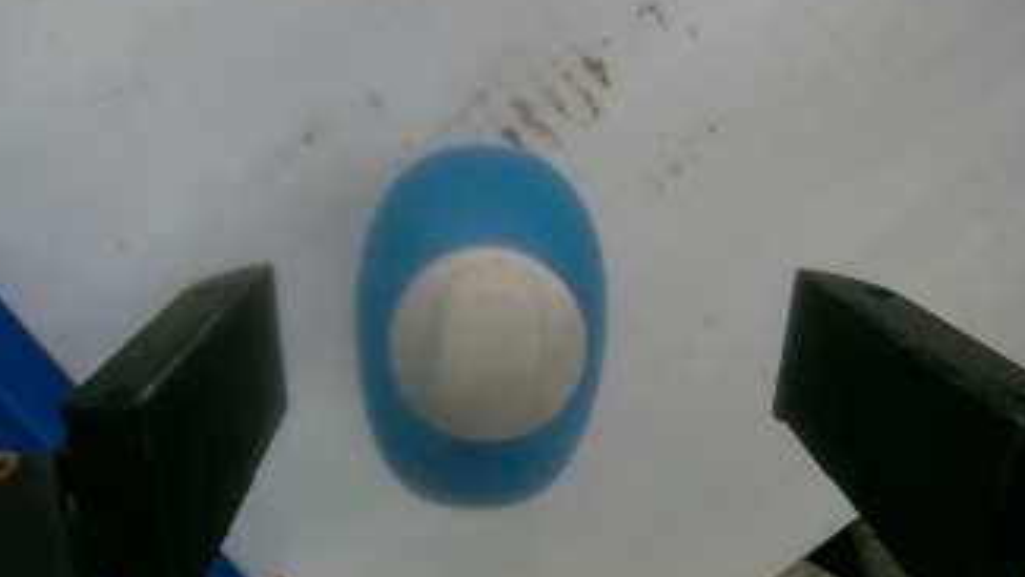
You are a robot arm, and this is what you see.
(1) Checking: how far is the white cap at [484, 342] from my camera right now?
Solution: 0.105 m
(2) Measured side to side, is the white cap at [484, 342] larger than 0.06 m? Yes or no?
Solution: no
